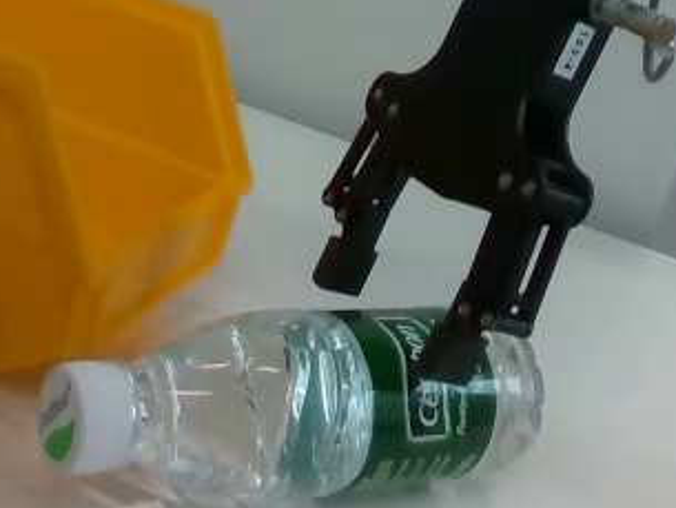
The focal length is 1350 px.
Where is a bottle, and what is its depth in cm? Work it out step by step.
Location: (271, 404)
Edges: (283, 312), (297, 498)
Apparent span = sqrt((297 - 283)^2 + (498 - 312)^2) = 187 px
Real span ≈ 5.8 cm
Distance from the camera = focal length * real span / apparent span = 1350 * 5.8 / 187 = 41.9 cm
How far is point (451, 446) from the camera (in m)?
0.448
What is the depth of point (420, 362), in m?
0.432
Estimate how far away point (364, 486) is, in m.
0.450
